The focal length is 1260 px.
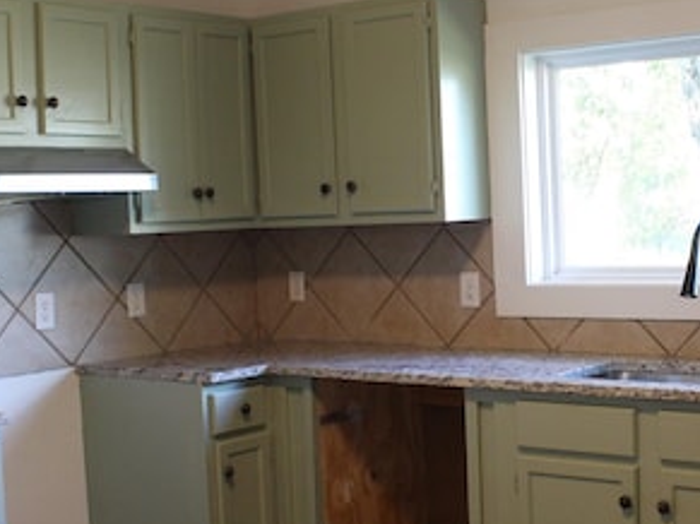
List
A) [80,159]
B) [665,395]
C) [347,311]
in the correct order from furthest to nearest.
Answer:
1. [347,311]
2. [80,159]
3. [665,395]

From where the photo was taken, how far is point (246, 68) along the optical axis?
4407mm

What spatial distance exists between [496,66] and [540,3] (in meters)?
0.24

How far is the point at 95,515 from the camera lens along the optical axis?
4205 millimetres

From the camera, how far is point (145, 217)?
406 cm

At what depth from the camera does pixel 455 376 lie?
11.7 ft

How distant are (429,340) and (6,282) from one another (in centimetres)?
139

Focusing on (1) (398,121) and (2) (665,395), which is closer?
(2) (665,395)

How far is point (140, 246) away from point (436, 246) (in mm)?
1019

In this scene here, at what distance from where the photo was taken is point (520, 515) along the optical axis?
3485 millimetres

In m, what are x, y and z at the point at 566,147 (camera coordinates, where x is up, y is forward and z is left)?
(0.37, 4.10, -0.71)

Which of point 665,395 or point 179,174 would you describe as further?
point 179,174

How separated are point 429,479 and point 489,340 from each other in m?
0.57

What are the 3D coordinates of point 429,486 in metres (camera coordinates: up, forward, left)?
(-0.78, 4.40, -0.28)

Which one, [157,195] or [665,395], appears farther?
[157,195]

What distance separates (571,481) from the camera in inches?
133

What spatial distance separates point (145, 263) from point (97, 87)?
0.73 m

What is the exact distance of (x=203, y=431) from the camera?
386 cm

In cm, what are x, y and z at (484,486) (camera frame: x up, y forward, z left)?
(-64, 356, -38)

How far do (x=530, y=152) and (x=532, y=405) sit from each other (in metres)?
0.99

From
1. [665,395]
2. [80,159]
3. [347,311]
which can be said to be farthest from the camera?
[347,311]

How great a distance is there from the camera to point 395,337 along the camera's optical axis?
445 centimetres

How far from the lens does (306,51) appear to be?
168 inches
